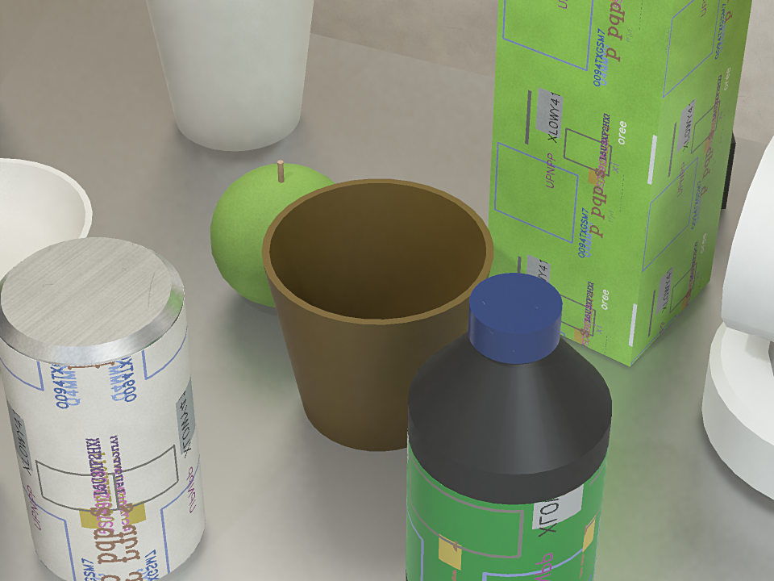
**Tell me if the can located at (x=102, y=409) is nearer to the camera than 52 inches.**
yes

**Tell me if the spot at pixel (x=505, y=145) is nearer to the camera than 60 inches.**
yes

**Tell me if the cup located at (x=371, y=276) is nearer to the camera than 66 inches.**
yes

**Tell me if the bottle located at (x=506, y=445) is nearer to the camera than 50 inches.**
yes

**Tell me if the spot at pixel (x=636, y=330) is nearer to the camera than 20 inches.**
no

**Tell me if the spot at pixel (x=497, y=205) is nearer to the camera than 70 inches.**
yes

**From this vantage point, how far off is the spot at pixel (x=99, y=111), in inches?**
36.0 inches

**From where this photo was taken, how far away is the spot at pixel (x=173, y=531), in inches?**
26.1 inches

